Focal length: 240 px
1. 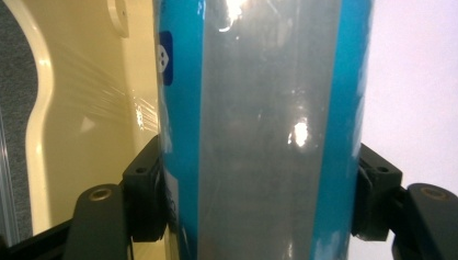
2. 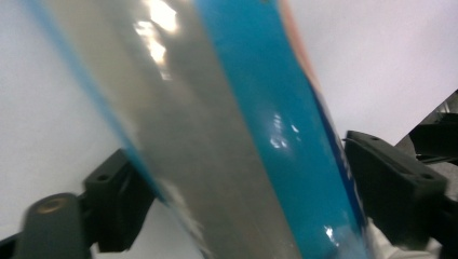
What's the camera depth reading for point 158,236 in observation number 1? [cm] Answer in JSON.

{"result_cm": 7.6}

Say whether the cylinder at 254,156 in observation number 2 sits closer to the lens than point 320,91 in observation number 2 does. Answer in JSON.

{"result": true}

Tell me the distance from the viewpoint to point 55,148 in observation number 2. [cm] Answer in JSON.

{"result_cm": 9.0}

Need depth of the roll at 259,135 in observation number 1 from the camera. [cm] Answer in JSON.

{"result_cm": 5.9}

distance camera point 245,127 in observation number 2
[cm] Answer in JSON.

{"result_cm": 8.9}

